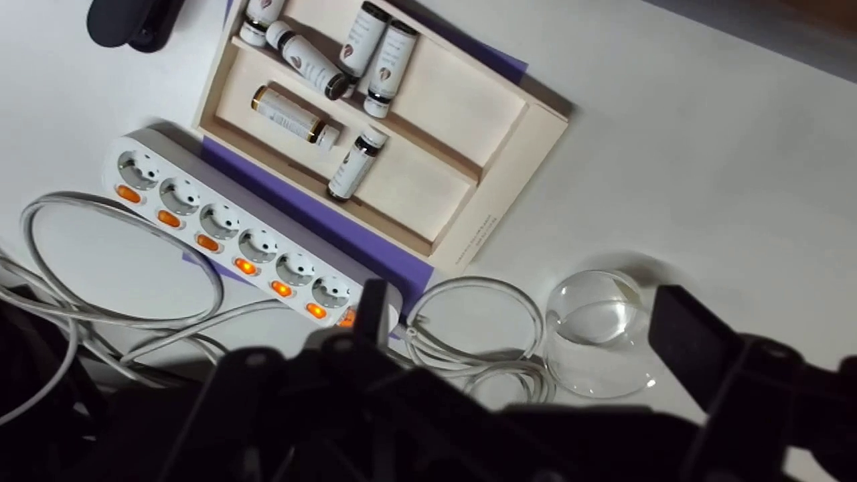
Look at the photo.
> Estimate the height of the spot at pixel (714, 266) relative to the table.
Around 0 millimeters.
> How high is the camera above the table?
Around 460 millimeters.
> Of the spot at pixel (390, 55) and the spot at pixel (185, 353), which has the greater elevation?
The spot at pixel (390, 55).
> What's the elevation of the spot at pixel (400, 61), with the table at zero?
Around 27 millimeters.
